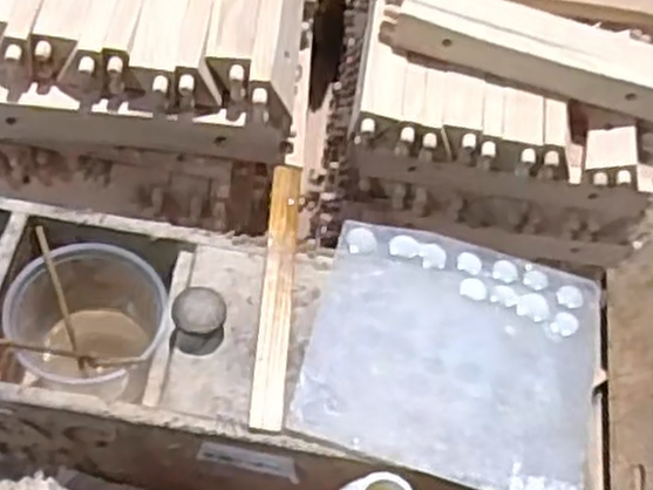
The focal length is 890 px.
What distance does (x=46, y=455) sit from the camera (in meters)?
0.640

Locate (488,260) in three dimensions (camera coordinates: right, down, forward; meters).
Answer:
(0.124, 0.012, 0.687)

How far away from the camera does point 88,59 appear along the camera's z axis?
653 millimetres

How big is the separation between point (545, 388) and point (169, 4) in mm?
408

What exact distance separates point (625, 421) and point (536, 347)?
715 millimetres

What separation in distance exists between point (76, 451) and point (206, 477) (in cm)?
9.6

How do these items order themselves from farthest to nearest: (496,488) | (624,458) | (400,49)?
(624,458), (400,49), (496,488)

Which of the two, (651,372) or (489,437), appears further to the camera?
(651,372)

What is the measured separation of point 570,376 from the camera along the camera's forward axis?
25.44 inches

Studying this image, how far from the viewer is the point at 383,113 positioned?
2.476ft

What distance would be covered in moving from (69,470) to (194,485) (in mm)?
97

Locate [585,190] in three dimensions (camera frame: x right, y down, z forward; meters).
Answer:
(0.228, -0.048, 0.793)

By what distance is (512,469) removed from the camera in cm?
59.0

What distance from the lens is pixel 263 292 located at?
0.637m

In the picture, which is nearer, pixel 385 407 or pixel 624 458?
pixel 385 407

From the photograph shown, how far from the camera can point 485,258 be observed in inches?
27.06

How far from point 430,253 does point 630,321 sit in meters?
0.792

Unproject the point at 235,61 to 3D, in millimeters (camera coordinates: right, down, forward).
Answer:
(-70, -140, 671)

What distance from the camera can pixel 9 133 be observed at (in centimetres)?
68.3

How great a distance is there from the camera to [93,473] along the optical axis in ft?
2.145

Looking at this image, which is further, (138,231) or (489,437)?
(138,231)

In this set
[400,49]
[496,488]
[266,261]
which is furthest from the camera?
[400,49]

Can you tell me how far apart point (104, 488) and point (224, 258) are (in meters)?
0.200
